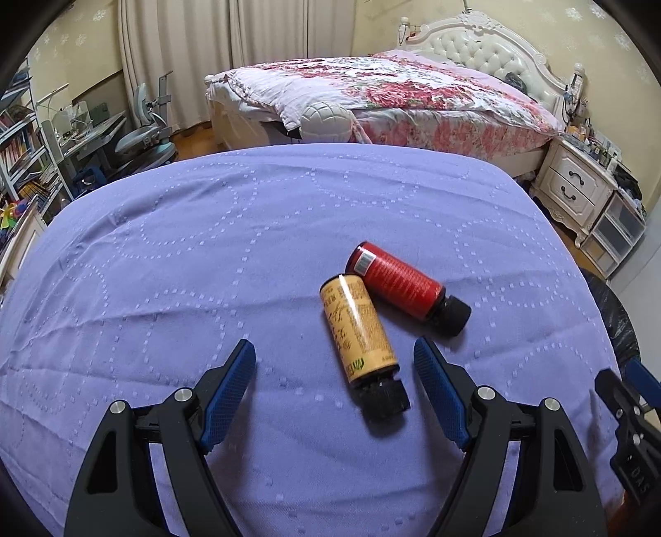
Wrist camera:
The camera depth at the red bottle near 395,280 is 125 millimeters.
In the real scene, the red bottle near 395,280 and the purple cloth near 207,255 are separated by 125 millimeters, point to point.
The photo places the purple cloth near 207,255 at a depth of 161 millimeters.
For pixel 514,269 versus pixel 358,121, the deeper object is pixel 358,121.
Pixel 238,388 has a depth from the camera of 91 millimeters.
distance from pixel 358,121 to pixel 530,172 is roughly 1437 millimeters
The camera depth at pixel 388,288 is 126 millimeters.
